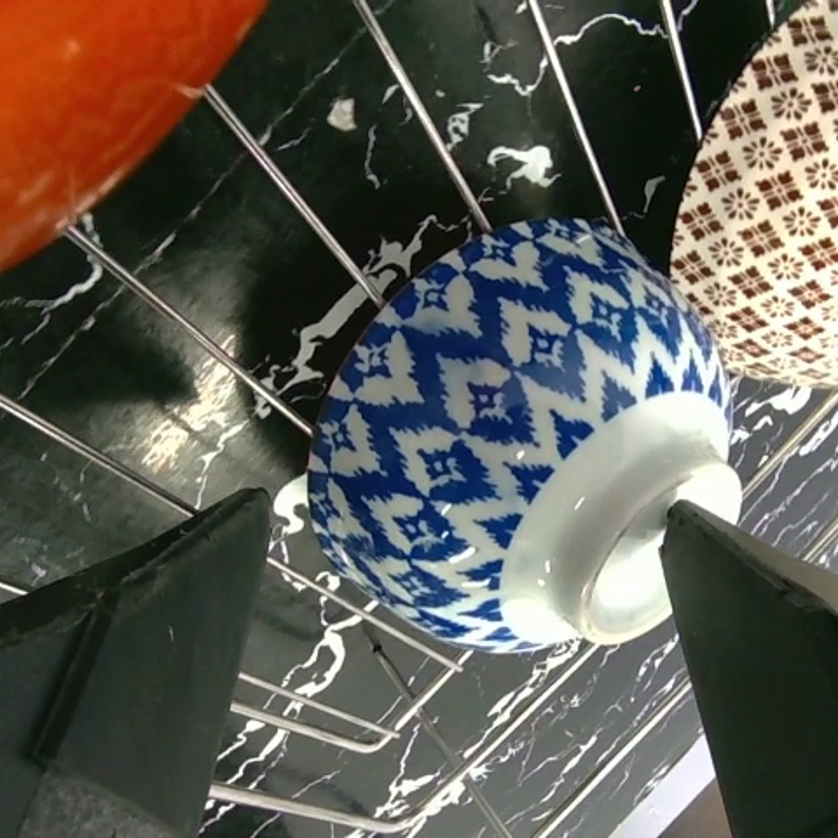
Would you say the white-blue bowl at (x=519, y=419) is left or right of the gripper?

right

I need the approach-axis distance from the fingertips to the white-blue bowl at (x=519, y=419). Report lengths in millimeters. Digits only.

6

